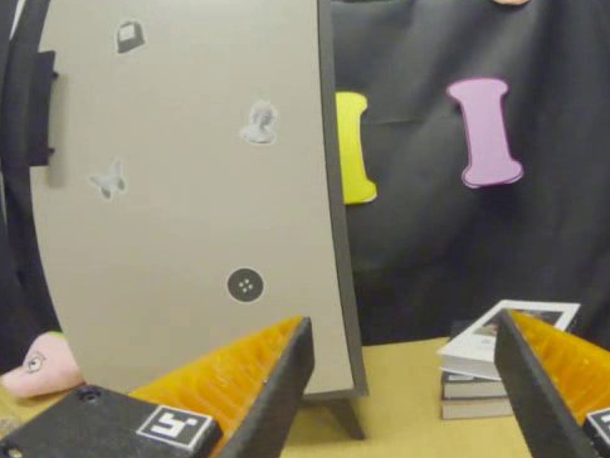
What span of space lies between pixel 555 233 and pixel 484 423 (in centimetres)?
60.6

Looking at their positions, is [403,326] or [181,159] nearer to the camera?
[181,159]

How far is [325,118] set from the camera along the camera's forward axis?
1.356 ft

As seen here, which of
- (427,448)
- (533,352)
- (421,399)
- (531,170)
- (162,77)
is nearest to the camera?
(533,352)

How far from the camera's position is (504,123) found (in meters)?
0.85

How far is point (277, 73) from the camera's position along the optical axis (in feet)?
1.30

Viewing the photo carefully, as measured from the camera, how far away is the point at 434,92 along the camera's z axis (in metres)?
0.89

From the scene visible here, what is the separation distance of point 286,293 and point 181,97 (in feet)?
0.84

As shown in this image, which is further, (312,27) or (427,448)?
(427,448)

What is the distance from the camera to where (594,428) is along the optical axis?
0.06m

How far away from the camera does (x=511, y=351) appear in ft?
0.41

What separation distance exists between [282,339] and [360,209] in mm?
813

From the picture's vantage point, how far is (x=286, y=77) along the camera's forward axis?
40.0 centimetres

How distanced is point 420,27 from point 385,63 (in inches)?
6.04

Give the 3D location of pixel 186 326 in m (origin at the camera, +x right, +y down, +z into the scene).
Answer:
(-0.132, 0.122, 0.416)

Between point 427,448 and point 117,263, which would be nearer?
point 117,263

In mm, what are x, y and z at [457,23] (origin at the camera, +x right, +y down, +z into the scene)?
(377, -600, 848)

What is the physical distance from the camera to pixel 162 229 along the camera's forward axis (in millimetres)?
401

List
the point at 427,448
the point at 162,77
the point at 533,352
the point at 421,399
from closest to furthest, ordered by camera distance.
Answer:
the point at 533,352
the point at 162,77
the point at 427,448
the point at 421,399

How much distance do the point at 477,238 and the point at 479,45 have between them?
571mm

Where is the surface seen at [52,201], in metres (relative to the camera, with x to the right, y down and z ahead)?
(-0.286, -0.019, 0.385)

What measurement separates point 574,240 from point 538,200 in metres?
0.17

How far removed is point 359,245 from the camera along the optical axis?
0.95 m
